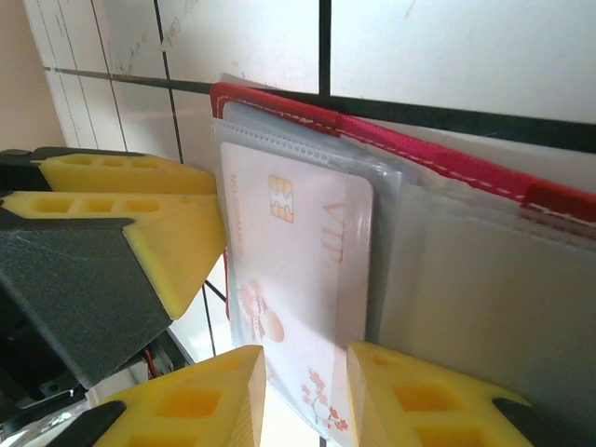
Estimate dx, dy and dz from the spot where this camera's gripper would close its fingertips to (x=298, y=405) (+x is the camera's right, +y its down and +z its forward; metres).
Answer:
(-0.002, 0.028, 0.036)

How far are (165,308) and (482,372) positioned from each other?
0.283 feet

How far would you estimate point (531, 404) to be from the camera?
0.067 meters

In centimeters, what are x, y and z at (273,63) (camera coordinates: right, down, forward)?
(-0.7, -4.4, 9.9)

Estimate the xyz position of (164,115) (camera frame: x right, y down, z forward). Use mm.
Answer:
(-64, -53, 175)

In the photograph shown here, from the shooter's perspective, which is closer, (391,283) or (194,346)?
(391,283)

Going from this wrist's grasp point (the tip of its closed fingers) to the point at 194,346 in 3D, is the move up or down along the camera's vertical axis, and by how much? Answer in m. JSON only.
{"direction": "down", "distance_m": 0.051}

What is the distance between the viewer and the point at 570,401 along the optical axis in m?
0.061

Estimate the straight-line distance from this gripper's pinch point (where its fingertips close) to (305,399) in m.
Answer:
0.037

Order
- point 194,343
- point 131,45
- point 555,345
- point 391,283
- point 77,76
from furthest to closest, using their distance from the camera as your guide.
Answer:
point 77,76 → point 194,343 → point 131,45 → point 391,283 → point 555,345

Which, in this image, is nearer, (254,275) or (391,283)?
(391,283)

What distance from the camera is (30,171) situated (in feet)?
0.414

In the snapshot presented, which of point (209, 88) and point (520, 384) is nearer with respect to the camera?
point (520, 384)

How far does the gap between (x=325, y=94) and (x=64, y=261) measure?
0.078 metres

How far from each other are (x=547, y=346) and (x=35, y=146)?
633 millimetres

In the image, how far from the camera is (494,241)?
6.3 centimetres

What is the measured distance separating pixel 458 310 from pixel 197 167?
4.87 inches

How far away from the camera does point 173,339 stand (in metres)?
0.311

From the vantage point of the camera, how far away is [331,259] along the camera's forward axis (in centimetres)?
9.0

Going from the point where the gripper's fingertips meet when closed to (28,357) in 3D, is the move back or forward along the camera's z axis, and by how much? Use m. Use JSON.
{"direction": "forward", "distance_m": 0.021}

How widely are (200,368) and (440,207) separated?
5.8cm

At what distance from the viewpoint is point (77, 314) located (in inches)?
3.96

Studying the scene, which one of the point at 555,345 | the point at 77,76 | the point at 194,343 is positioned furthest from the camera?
the point at 77,76

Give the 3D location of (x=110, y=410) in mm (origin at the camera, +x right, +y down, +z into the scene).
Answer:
(-32, 31, 62)

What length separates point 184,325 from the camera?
0.877 ft

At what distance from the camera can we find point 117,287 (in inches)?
4.02

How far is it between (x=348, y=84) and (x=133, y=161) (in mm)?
101
